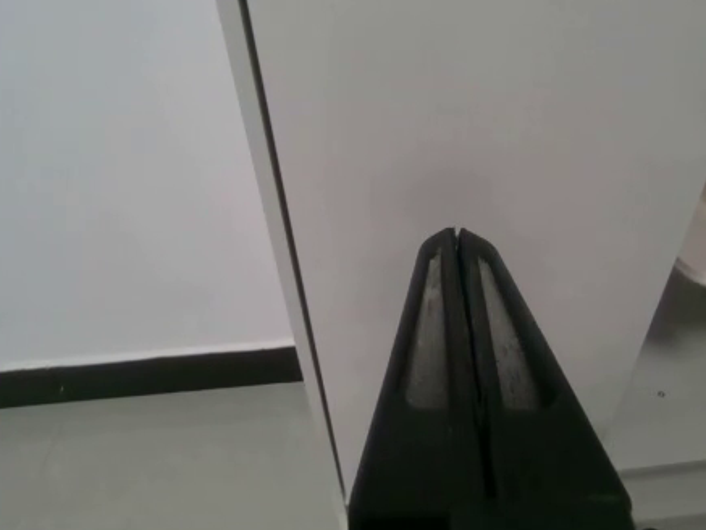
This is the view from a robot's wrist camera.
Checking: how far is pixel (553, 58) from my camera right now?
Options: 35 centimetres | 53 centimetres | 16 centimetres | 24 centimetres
24 centimetres
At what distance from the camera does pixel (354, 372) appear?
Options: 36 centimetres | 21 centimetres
36 centimetres
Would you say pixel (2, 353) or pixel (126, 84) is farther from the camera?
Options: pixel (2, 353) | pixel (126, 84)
pixel (2, 353)
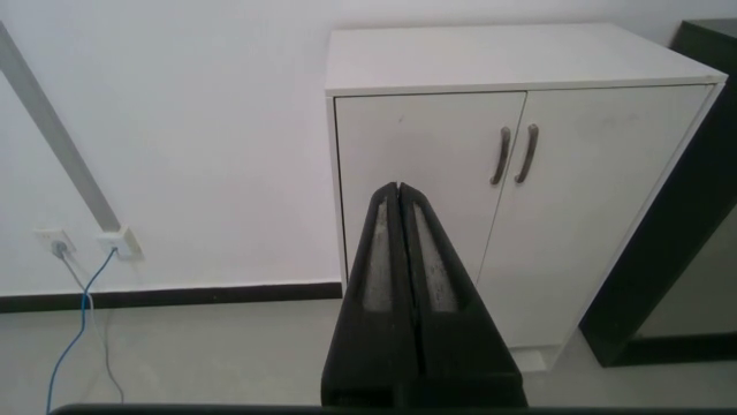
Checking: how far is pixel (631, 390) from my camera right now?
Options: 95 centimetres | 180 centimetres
95 centimetres
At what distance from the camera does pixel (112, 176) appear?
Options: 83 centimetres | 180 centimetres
83 centimetres
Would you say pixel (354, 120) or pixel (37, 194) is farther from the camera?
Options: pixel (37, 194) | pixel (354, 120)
pixel (37, 194)
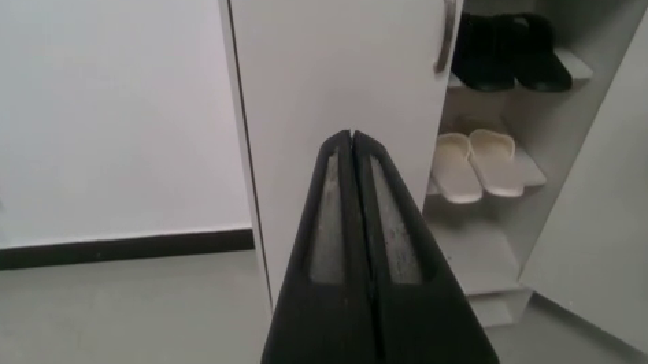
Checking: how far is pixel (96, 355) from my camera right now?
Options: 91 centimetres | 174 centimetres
91 centimetres
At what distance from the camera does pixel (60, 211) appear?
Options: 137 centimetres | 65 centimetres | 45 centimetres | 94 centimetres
94 centimetres
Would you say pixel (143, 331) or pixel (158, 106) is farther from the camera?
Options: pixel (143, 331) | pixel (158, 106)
pixel (143, 331)
